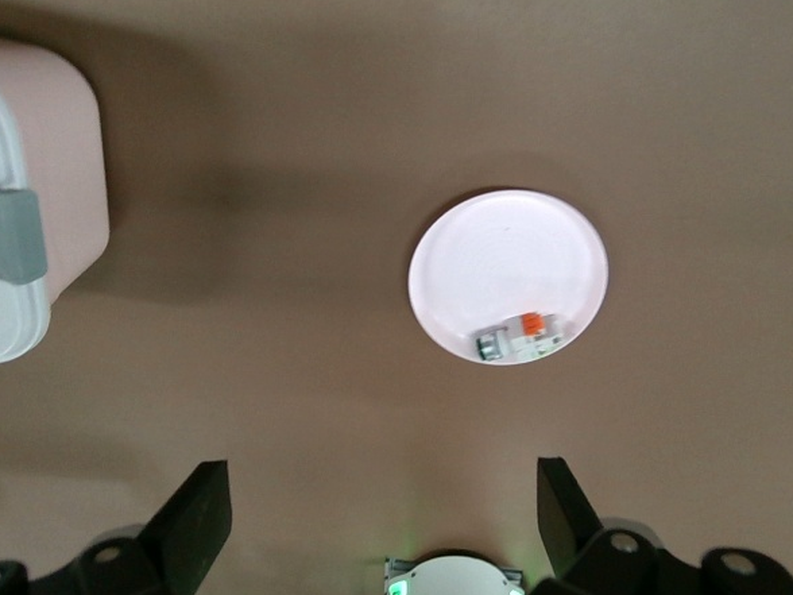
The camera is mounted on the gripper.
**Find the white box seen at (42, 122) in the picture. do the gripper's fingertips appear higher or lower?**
In the picture, the gripper's fingertips appear lower than the white box seen at (42, 122).

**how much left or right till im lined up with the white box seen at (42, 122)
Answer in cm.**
Something like 25.0 cm left.

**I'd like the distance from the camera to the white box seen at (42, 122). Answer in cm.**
Approximately 36.1 cm.

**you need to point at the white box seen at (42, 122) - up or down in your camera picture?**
Looks like up.

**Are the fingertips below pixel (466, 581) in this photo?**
No.

